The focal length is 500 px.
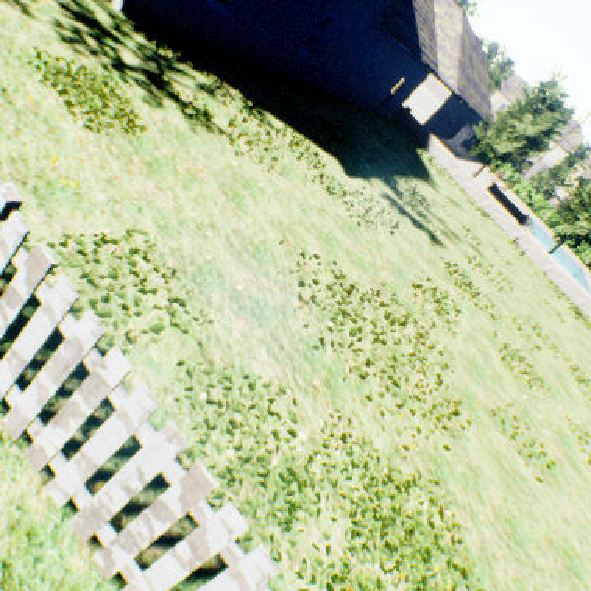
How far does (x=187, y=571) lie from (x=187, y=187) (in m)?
5.54

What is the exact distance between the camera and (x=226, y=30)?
1298 cm

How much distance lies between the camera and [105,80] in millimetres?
7981

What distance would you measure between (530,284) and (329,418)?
1889cm

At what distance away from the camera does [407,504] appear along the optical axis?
6106 millimetres

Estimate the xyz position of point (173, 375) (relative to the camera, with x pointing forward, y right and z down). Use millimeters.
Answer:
(5040, -1159, 740)

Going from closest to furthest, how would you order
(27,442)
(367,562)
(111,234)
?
(27,442)
(367,562)
(111,234)

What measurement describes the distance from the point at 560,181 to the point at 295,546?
77.4 m

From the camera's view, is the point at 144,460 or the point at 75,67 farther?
the point at 75,67

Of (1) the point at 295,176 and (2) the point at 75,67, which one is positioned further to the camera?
(1) the point at 295,176

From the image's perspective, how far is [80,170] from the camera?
6118 mm

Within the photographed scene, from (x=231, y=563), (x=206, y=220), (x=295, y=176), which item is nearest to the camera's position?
(x=231, y=563)

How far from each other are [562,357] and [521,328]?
7.58 ft

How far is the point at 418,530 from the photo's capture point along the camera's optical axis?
5.93m

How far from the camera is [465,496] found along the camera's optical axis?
7.03 metres

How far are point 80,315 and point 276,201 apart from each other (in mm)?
5280

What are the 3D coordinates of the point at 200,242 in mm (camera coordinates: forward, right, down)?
(6808, -1263, -749)

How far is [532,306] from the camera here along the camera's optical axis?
18.9 meters

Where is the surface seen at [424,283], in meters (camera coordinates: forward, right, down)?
(12.01, 3.19, -0.35)

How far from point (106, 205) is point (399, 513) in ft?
16.1

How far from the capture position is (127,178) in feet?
21.8

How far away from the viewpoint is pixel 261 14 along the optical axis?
524 inches

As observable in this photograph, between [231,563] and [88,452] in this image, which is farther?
[88,452]
